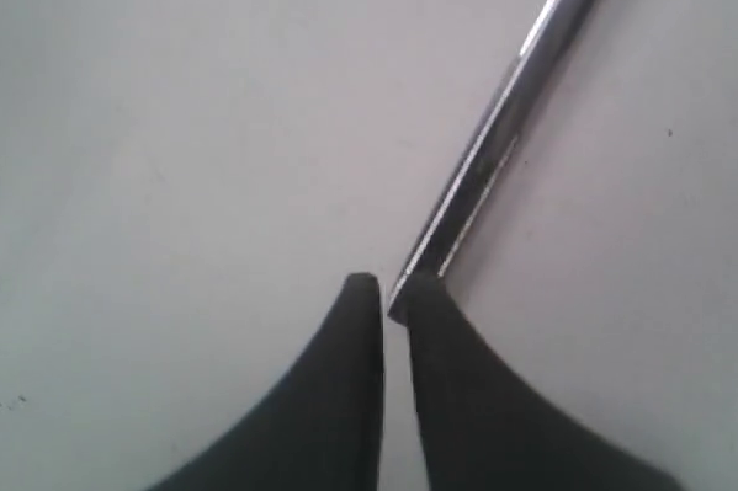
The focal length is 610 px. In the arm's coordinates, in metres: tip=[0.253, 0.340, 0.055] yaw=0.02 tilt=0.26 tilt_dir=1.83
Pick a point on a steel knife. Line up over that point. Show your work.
Steel knife: at (510, 123)
Spot straight below the gripper: (391, 291)
Error right in the image ≈ 0.031 m
Error up in the image ≈ 0.046 m
Image right, in the arm's axes = (cos(yaw), sin(yaw)) = (cos(0.02), sin(0.02)) = (1.000, 0.020)
Image up, in the arm's axes = (-sin(yaw), cos(yaw)) = (-0.020, 1.000)
Move = error right · image right + error up · image up = 0.031 · (1.000, 0.020) + 0.046 · (-0.020, 1.000) = (0.030, 0.047) m
Target = tip + move = (0.253, 0.340) + (0.030, 0.047) = (0.283, 0.387) m
Distance to move = √(0.030² + 0.047²) = 0.056 m
Already lined up (within 0.02 m)? 0.056 ≥ 0.02, so no
